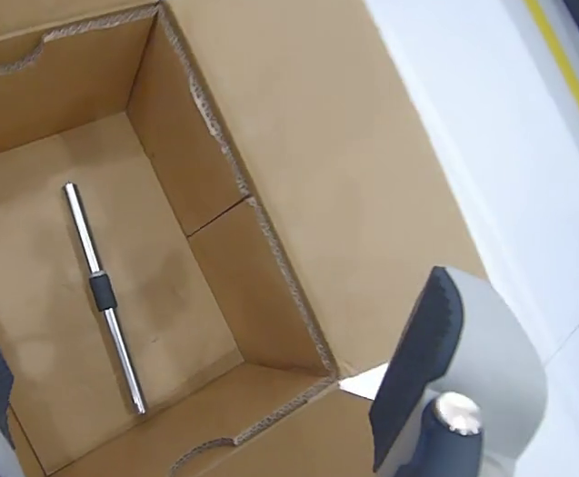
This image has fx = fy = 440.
distance from the surface at (310, 90) to the surface at (346, 101) is roughly 2.7 cm
The surface at (22, 441) appears at a camera distance of 32.9 cm.
The Euclidean distance from the surface at (484, 402) to the surface at (574, 121) measures 225.7 cm.
